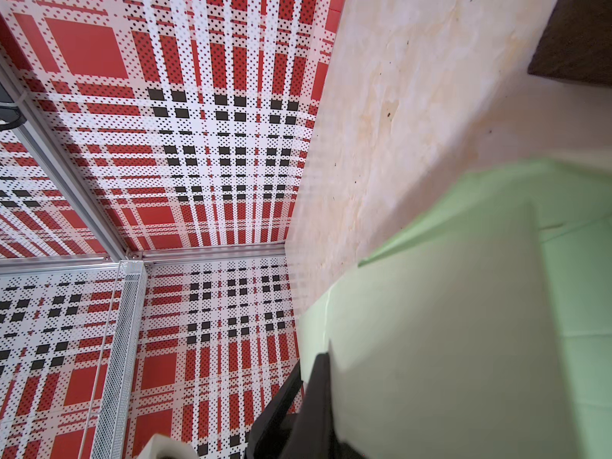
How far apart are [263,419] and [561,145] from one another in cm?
23.7

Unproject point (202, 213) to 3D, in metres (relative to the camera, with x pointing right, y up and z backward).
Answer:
(-0.274, 0.041, -0.713)

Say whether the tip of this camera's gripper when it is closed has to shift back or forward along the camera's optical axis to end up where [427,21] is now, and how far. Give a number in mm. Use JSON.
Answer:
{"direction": "forward", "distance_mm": 94}

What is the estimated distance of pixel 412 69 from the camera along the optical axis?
0.21m

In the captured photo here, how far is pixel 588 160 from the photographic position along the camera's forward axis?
0.10m

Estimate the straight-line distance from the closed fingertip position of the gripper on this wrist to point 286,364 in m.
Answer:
0.70

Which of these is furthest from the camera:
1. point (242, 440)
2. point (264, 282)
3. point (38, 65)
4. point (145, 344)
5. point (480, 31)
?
point (264, 282)

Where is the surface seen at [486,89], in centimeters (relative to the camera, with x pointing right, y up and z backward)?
(10.8, 7.9, -14.4)

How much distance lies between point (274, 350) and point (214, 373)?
0.15 meters

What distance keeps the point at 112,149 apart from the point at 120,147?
0.61 inches

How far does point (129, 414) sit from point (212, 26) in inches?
29.52

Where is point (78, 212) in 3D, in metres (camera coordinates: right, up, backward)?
(-0.471, 0.033, -0.577)

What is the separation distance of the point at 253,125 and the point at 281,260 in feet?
1.50

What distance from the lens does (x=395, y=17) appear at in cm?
22.7

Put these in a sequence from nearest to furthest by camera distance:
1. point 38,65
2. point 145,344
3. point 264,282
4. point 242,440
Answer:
point 38,65 → point 242,440 → point 145,344 → point 264,282

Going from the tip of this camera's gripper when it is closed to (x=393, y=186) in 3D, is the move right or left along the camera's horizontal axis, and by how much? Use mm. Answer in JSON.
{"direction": "right", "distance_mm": 78}

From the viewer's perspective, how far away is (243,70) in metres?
0.45

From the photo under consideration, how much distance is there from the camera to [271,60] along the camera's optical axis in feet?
1.46

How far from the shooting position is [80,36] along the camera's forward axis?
14.81 inches

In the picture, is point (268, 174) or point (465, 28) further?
point (268, 174)

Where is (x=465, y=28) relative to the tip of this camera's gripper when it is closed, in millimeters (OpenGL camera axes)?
(97, 171, -61)

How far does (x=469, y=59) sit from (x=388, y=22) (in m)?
0.12

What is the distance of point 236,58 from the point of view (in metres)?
0.43

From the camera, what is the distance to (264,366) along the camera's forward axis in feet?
2.33

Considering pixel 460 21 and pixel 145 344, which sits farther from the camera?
pixel 145 344

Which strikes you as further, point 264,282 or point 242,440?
point 264,282

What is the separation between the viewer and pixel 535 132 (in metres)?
0.12
